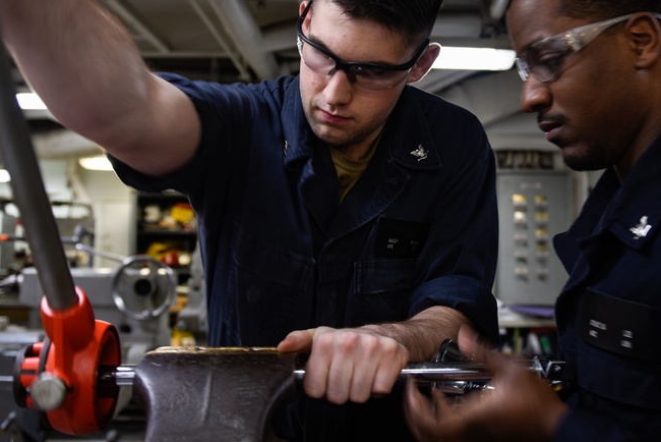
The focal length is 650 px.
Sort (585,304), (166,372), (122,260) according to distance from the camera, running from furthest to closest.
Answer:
(122,260)
(585,304)
(166,372)

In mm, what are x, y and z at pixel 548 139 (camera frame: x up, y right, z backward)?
(161, 429, -1271)

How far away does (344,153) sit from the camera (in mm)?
1362

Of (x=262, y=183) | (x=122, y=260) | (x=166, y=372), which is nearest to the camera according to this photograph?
(x=166, y=372)

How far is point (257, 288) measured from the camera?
1.26 meters

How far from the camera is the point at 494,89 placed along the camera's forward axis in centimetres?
516

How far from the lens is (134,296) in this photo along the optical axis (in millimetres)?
3756

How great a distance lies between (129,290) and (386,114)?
2826 millimetres

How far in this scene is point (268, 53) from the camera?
4.57 m

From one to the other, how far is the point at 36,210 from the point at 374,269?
2.52 feet

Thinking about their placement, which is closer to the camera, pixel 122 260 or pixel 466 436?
pixel 466 436

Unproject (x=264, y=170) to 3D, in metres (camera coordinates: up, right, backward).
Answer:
(0.10, -0.13, -1.27)

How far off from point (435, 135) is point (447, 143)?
31mm

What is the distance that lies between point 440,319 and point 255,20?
3539 millimetres

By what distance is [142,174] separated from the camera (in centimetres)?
109

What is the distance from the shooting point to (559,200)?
5926mm

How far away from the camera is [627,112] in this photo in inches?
42.6

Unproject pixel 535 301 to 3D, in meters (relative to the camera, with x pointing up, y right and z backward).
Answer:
(-0.72, 1.83, -5.87)

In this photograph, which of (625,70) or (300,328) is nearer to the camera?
(625,70)

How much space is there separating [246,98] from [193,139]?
236 mm

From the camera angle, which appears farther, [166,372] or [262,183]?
[262,183]

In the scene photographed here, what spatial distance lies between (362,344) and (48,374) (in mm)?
391

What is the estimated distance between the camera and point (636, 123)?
1.09 metres
